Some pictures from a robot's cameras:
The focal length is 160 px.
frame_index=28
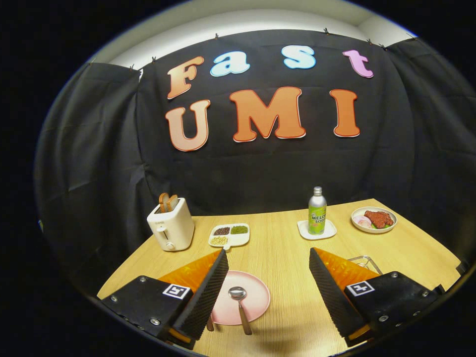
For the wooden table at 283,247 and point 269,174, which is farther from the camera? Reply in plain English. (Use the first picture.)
Point 269,174, by depth.
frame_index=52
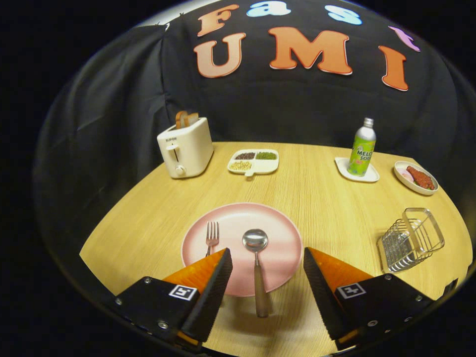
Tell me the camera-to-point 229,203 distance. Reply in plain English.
Close to 369 millimeters.
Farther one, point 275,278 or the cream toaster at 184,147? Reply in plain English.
The cream toaster at 184,147 is farther.
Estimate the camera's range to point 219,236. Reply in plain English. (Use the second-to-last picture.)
I'd estimate 576 millimeters.
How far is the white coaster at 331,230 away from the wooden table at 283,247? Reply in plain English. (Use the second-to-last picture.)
About 195 millimeters.
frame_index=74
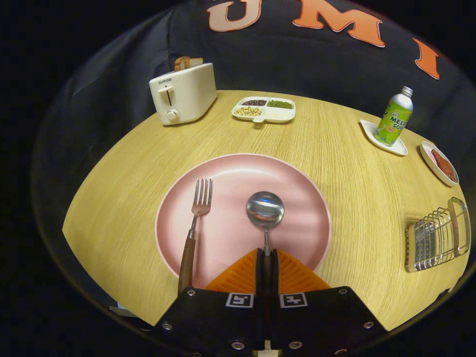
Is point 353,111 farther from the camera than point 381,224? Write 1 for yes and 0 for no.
1
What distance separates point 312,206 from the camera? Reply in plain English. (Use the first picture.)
I'd say 480 millimeters.
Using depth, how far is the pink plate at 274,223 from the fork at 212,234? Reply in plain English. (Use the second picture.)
It comes to 117 millimeters.
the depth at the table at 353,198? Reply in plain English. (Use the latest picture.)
The depth is 194 millimeters.
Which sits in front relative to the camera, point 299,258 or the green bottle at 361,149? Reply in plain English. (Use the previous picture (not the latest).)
Point 299,258 is closest.
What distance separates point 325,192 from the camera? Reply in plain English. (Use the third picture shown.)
Its depth is about 209 millimeters.
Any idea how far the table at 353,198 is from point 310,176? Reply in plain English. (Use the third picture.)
78 millimeters or so.
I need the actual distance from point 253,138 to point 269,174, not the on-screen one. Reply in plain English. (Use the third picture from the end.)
approx 215 millimeters
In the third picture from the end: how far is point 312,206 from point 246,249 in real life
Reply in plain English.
The distance is about 277 millimeters.
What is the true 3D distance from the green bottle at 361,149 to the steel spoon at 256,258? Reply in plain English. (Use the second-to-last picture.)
roughly 398 millimeters
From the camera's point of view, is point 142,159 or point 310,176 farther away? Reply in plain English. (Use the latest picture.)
Point 142,159 is more distant.
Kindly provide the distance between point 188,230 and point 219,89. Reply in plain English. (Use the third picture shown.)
~766 millimeters
